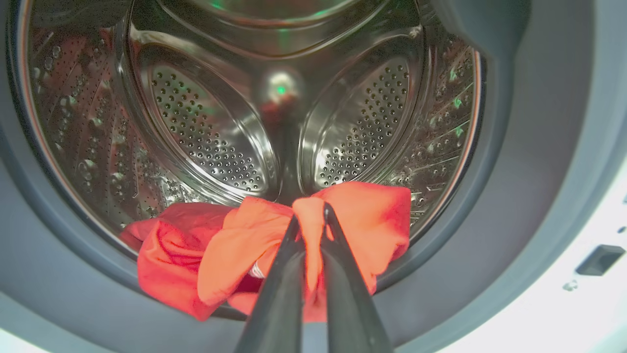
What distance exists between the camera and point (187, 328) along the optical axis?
17.9 cm

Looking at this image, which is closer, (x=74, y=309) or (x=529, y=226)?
(x=529, y=226)

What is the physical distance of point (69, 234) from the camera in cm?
16.8

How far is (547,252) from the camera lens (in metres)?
0.097

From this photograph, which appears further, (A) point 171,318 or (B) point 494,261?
(A) point 171,318

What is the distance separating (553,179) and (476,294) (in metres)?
0.068

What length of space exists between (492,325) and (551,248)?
0.055m

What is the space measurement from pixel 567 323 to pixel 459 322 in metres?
0.065

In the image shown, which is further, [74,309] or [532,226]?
[74,309]

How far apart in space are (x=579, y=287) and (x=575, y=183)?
0.223 ft

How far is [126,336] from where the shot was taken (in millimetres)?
155

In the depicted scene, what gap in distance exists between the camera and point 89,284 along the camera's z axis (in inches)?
6.28

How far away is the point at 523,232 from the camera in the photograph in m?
0.107

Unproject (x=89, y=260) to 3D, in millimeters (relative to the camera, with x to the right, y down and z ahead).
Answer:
(-166, 65, 170)

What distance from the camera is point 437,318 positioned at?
5.41 inches

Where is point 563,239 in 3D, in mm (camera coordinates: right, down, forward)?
(101, 27, 93)

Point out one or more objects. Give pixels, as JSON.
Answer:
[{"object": "clothes", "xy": [185, 255]}, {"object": "grey ring", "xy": [529, 171]}]

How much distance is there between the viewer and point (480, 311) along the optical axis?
11.9 cm
